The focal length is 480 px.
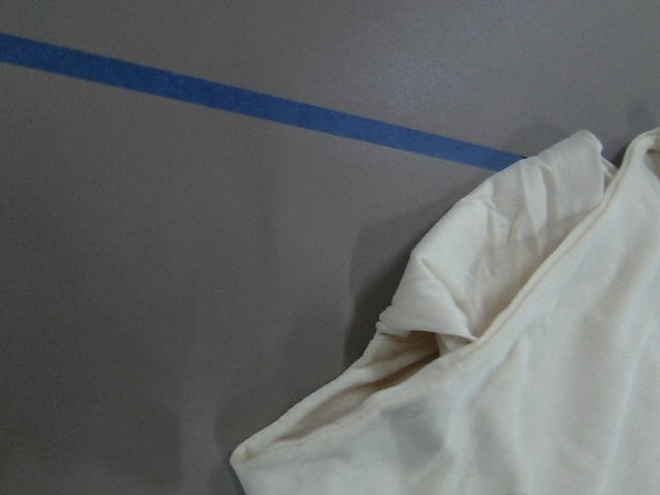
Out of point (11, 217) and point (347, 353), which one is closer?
point (11, 217)

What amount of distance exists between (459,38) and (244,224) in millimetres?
128

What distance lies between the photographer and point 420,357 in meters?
0.180

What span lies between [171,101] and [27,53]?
0.160ft

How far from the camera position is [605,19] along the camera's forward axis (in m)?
0.241

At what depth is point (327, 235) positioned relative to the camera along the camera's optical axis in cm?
18.7

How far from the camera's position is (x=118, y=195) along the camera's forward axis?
0.167 meters

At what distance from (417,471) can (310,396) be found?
1.97 inches

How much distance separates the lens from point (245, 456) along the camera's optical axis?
6.50 inches

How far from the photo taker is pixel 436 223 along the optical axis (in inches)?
7.42

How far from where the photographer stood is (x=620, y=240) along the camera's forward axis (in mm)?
214

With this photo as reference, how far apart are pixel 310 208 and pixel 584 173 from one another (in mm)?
117

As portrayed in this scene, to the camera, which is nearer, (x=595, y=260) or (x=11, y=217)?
(x=11, y=217)

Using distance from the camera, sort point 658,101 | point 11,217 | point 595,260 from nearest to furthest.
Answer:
1. point 11,217
2. point 595,260
3. point 658,101

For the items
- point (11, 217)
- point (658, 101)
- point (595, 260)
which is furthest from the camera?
point (658, 101)

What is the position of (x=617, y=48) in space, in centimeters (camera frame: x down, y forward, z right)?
(-10.2, 24.1, 14.5)

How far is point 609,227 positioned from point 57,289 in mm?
221

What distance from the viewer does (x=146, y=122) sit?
17.2 centimetres

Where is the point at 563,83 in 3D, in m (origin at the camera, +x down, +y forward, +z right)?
(-0.080, 0.228, 0.111)

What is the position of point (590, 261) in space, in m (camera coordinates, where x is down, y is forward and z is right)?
(0.005, 0.207, 0.112)

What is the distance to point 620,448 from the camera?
20.8 centimetres

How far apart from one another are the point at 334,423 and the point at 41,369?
9.9 centimetres
